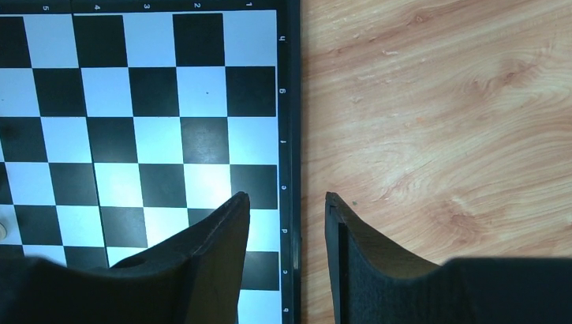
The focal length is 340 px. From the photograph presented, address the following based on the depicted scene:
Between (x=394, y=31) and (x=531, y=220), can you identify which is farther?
(x=531, y=220)

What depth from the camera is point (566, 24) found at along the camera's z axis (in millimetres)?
203

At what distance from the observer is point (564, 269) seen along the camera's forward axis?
0.032 metres

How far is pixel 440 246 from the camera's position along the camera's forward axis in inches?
9.73

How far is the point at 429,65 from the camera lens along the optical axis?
217mm

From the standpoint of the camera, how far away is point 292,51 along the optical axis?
0.679 ft

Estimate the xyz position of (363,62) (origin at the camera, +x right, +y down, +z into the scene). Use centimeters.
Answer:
(5.1, -6.5, 22.1)

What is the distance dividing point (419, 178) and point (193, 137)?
15.8 centimetres

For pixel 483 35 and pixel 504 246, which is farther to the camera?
pixel 504 246

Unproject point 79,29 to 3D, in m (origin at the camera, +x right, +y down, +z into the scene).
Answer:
(-0.130, -0.083, 0.216)

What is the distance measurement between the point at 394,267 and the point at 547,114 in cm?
22.0

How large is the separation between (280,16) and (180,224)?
15.5 cm

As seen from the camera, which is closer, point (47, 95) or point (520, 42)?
point (520, 42)

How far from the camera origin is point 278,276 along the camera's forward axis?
0.808 feet

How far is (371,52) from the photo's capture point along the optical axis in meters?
0.219

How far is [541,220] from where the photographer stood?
0.772ft

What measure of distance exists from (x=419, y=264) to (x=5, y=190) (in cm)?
28.9

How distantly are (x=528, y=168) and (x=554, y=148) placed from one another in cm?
2.1

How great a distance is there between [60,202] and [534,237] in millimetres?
343

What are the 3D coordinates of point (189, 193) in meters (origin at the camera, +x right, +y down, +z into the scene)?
(-0.066, 0.021, 0.236)

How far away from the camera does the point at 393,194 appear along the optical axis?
0.241m
